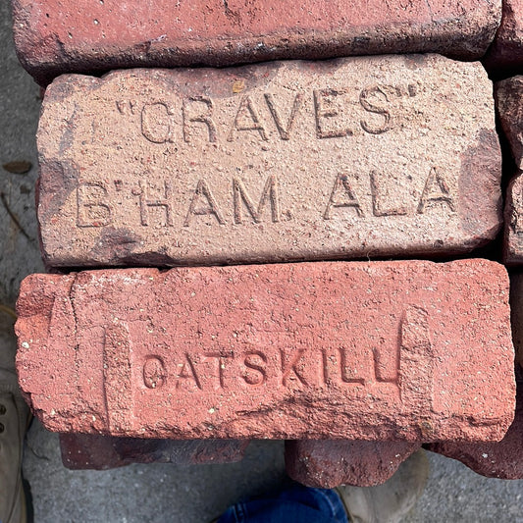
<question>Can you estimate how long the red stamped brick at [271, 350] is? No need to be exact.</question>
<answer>8 inches</answer>
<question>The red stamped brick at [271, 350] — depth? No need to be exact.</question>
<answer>12 inches</answer>
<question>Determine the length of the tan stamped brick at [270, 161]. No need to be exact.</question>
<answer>8 inches</answer>
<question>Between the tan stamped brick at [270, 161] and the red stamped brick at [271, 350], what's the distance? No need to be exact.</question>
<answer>3 inches</answer>
